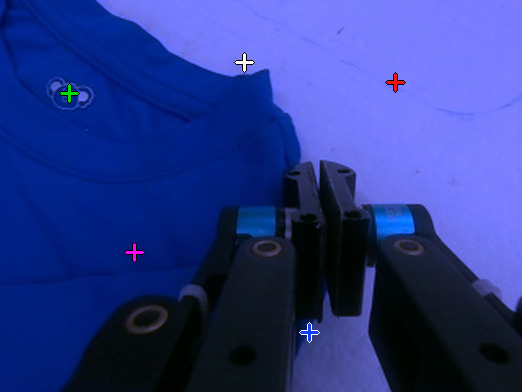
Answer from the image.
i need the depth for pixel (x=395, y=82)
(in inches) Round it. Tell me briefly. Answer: Close to 5 inches.
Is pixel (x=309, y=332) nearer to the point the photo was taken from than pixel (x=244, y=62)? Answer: Yes.
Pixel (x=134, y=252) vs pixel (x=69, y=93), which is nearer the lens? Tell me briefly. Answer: Pixel (x=134, y=252), by the look of it.
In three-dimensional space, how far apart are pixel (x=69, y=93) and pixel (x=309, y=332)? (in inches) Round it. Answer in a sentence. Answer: That's roughly 5 inches.
